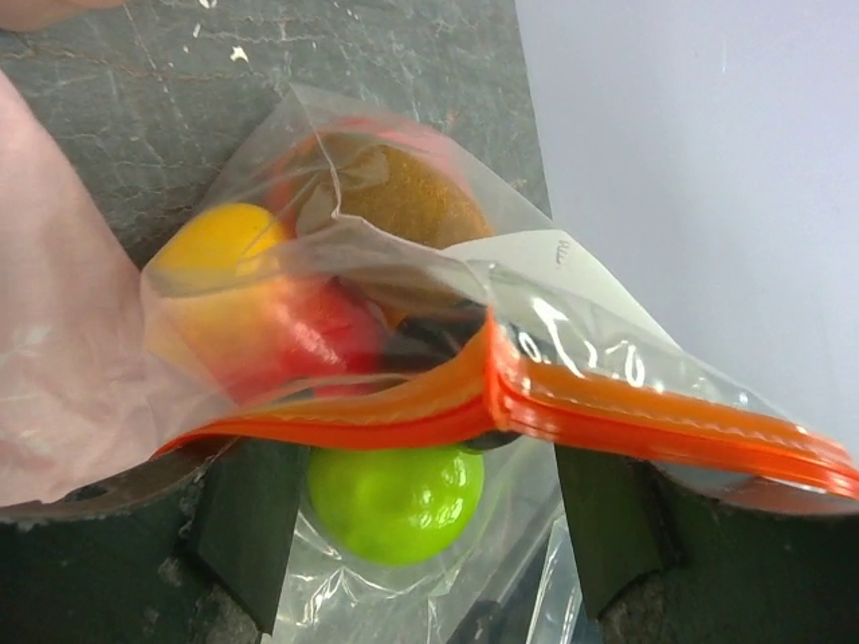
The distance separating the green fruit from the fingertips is 5.9cm.
